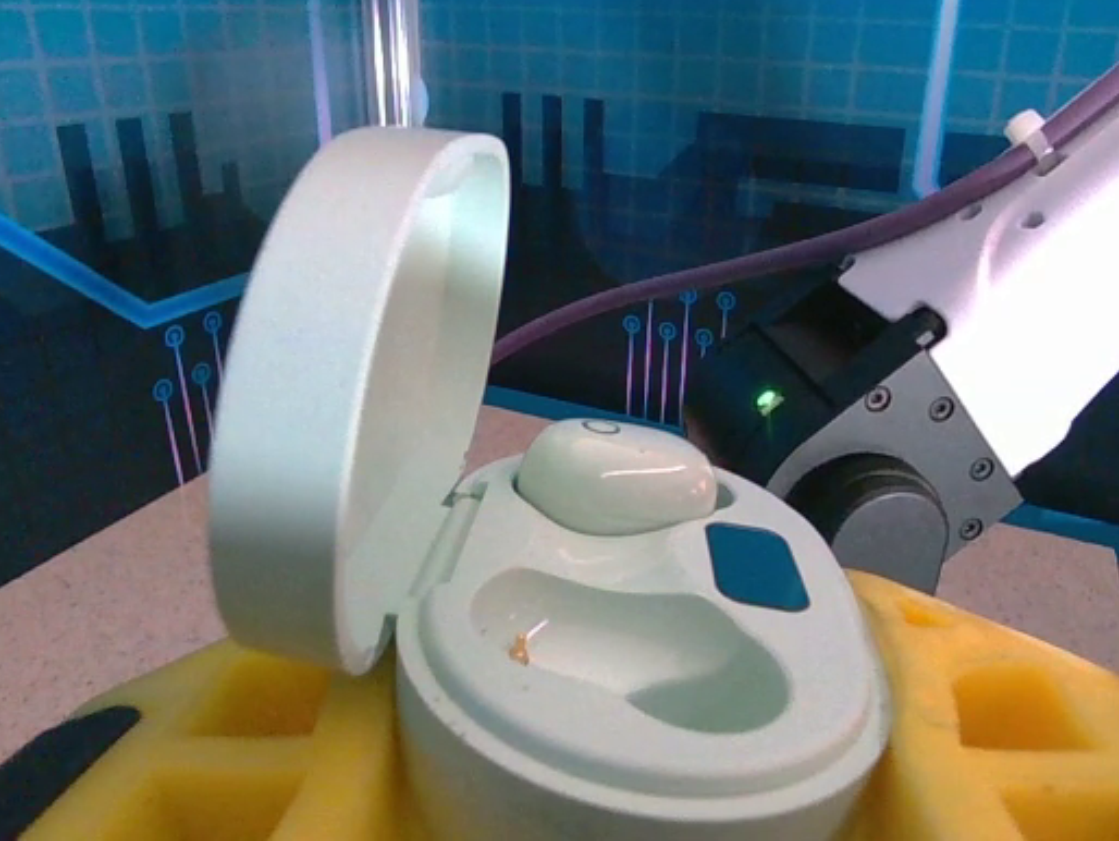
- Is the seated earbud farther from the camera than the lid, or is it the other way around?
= seated earbud
